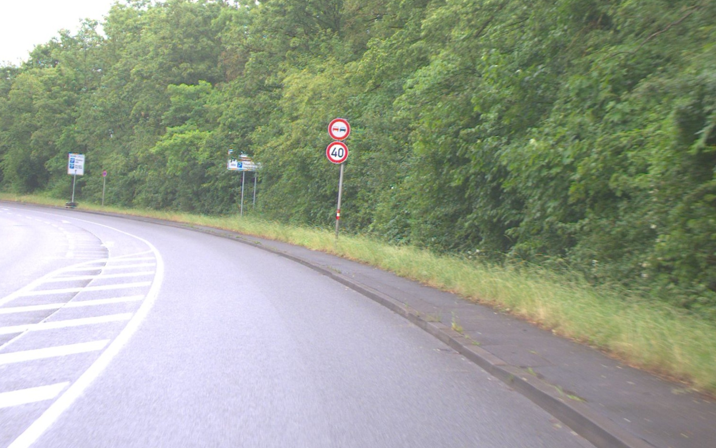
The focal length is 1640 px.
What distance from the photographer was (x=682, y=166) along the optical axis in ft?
62.3

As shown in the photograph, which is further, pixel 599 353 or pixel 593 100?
pixel 593 100

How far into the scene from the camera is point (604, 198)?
79.6ft

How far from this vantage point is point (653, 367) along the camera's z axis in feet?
48.2

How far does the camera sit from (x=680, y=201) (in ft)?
64.3

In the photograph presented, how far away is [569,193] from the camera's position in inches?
1020

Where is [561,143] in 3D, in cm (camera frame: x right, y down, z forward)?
(305, -120, 2467)

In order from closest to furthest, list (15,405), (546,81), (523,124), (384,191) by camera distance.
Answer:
(15,405) → (546,81) → (523,124) → (384,191)

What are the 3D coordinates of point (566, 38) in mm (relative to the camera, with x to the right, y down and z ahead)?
(3672, -3246, 28912)

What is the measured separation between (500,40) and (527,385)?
19.1m

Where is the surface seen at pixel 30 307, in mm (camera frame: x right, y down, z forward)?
(-4538, 1155, 22673)

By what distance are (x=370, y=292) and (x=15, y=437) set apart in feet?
56.2

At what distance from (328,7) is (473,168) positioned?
34.6 m

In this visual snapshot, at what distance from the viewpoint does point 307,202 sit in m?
68.2

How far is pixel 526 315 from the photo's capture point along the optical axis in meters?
21.3

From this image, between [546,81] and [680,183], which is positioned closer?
[680,183]

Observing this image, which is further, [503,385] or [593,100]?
[593,100]

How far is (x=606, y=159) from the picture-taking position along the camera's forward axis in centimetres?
2341

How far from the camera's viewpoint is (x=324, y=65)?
66085mm

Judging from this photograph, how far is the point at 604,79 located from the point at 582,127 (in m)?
1.12

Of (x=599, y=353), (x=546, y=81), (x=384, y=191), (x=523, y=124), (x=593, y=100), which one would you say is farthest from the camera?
(x=384, y=191)

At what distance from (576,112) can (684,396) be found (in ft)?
47.6

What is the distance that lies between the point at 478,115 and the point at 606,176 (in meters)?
9.47
